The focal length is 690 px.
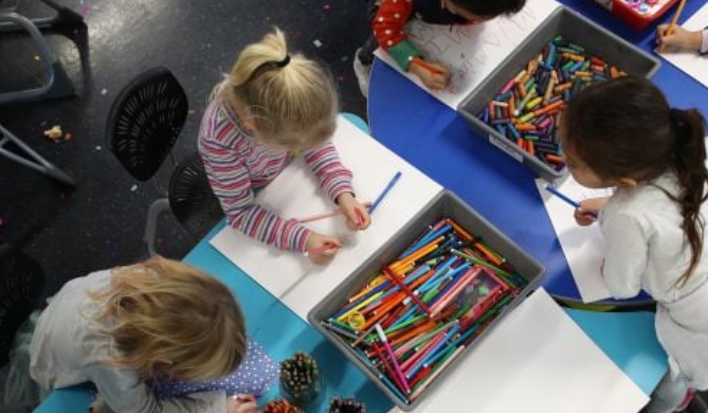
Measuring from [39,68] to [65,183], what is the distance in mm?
646

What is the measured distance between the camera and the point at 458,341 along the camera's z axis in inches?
58.6

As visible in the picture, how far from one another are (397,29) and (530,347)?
3.14 feet

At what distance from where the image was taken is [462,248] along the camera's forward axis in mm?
1587

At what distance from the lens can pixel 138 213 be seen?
2761mm

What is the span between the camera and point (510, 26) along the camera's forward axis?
1.97 meters

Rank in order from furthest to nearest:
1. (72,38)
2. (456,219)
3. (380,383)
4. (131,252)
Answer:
1. (72,38)
2. (131,252)
3. (456,219)
4. (380,383)

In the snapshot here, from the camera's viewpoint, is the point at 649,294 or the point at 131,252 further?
the point at 131,252

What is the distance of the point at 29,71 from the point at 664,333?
277 cm

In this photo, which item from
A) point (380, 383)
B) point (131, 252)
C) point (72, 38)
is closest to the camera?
point (380, 383)

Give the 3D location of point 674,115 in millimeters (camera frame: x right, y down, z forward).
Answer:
(651, -183, 1443)

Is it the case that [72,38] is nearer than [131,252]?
No

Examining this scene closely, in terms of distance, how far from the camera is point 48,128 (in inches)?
116

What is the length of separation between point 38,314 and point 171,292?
2.49 feet

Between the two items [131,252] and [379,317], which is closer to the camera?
[379,317]

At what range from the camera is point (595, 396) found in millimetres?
1465

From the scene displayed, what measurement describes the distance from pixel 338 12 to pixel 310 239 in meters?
1.85

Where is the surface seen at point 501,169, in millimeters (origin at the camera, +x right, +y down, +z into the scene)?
(371, -93, 1767)

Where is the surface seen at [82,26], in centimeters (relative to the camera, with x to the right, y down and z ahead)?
(-124, -82, 318)

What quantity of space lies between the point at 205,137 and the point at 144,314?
538 millimetres

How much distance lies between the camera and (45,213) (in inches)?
109

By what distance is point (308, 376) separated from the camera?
4.60 ft

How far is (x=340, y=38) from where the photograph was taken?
3.13 metres
